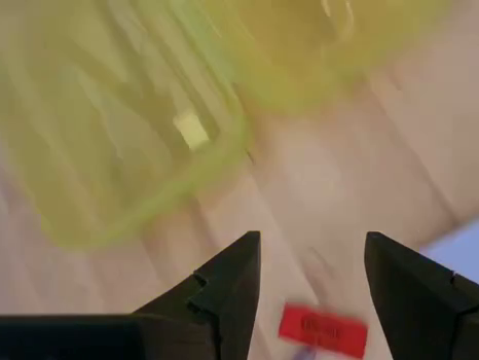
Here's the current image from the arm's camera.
the red eraser measured width - 2.0cm
distance from camera to the red eraser - 19.4cm
the red eraser measured length - 5.0cm
